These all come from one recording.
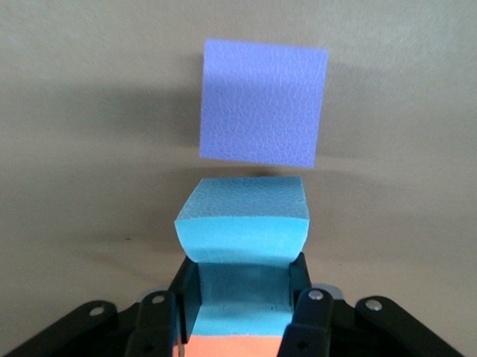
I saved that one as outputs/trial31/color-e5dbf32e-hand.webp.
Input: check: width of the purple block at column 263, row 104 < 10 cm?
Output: Yes
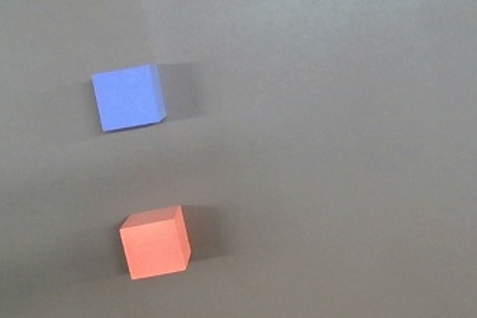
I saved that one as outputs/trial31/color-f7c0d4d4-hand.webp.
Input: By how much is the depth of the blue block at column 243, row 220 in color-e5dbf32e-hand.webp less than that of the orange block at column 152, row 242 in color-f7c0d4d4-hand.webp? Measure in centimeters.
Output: 46.0 cm
